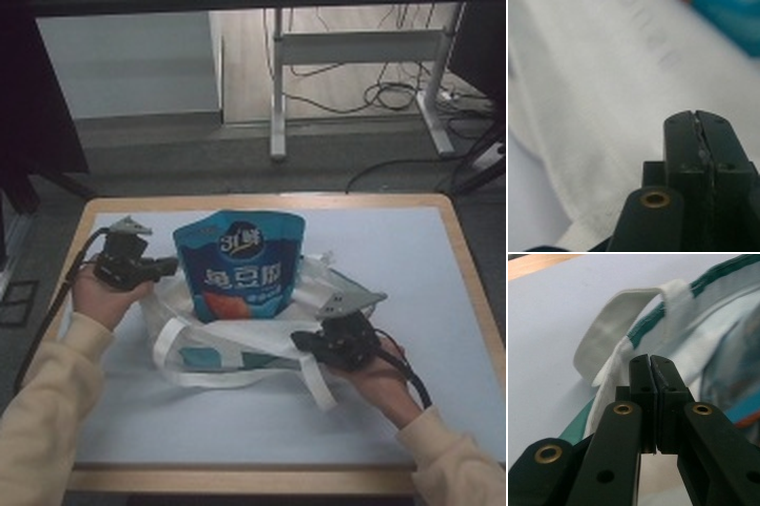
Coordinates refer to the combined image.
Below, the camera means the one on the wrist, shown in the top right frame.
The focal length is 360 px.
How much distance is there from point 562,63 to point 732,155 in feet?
0.43

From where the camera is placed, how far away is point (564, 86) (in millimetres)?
188

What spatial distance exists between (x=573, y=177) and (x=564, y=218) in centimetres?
2.0

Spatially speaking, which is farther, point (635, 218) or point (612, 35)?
point (612, 35)

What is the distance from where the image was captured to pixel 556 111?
0.18m

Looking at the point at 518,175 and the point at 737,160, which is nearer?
the point at 737,160

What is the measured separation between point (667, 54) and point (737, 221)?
11.2 centimetres

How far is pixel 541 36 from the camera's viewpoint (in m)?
0.20

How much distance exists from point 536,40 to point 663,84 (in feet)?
0.26

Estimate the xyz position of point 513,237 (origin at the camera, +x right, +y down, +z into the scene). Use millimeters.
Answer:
(-55, 51, 170)

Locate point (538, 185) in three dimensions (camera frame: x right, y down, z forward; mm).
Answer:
(-47, 29, 182)

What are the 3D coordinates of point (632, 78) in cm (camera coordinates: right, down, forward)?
(0.0, -2.4, 18.0)

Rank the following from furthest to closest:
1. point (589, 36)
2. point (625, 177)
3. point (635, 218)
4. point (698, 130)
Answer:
1. point (589, 36)
2. point (625, 177)
3. point (698, 130)
4. point (635, 218)

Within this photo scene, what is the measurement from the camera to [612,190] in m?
0.16

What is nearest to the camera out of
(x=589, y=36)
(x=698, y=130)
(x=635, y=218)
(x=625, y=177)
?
(x=635, y=218)

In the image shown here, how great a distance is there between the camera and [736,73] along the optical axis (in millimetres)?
170

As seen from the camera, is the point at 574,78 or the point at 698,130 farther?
the point at 574,78

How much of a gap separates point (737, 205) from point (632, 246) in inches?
1.16

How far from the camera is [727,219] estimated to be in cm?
8.0

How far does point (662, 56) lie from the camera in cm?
17.7

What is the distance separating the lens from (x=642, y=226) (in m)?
0.07

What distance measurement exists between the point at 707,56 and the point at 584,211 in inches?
3.65

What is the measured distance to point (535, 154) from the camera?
18.8 cm
